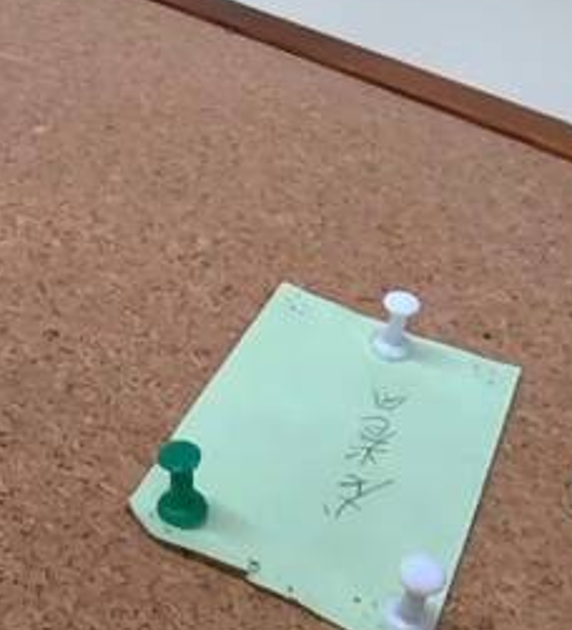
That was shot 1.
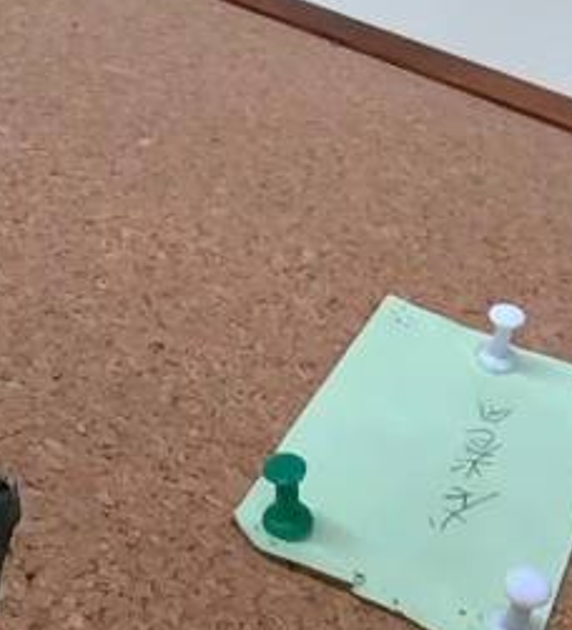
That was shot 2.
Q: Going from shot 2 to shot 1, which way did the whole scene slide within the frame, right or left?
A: left
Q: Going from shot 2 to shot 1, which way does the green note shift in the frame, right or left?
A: left
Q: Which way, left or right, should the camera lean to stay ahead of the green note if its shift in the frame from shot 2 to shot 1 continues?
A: left
